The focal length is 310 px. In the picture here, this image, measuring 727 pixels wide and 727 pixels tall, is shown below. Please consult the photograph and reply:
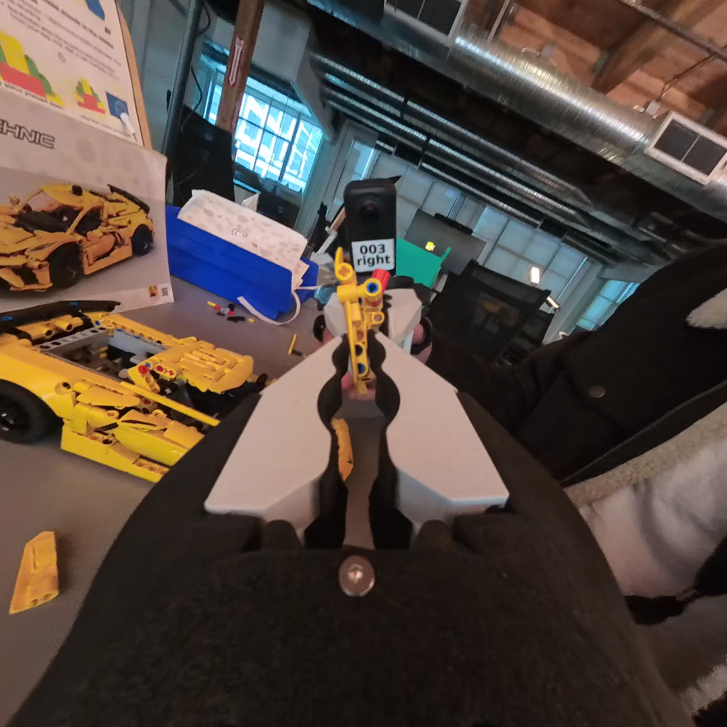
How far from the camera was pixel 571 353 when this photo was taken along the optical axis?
41.0 centimetres

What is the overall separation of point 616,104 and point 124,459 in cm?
433.0

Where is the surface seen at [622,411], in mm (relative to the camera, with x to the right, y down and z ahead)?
(272, 50, 321)

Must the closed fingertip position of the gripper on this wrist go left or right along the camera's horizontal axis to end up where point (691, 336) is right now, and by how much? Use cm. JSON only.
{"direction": "right", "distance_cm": 32.1}

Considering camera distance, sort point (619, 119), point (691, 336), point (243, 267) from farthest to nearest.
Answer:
point (619, 119)
point (243, 267)
point (691, 336)

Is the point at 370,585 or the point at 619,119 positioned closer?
the point at 370,585

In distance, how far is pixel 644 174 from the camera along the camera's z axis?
3.154 meters

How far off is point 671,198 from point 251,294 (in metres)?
6.053

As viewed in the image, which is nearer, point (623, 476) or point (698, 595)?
point (698, 595)

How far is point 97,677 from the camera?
0.040 meters

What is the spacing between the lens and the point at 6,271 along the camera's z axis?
0.842 ft

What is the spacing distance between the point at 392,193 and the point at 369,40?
18.652 ft

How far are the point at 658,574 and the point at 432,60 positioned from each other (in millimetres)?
4123

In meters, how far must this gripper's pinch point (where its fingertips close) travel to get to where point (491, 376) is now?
0.350

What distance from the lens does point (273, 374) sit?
1.336 feet

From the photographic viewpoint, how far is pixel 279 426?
8.3 centimetres

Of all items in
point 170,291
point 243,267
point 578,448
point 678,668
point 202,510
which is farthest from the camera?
point 243,267

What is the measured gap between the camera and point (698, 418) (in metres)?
0.275

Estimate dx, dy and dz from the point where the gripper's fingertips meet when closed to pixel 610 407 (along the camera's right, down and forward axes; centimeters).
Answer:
(26.8, 6.3, 17.8)

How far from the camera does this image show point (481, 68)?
9.167 ft

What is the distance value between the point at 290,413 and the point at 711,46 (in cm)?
364.6

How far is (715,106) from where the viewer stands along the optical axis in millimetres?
3094

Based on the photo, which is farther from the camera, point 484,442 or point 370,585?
point 484,442

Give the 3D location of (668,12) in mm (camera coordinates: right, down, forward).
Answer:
(2339, -2694, 2342)

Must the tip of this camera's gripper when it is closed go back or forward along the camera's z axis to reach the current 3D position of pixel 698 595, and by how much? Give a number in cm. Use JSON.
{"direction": "forward", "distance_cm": 8.0}

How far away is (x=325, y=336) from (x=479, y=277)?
1.344 m

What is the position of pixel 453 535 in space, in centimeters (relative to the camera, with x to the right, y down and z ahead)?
(1.8, 3.4, 6.1)
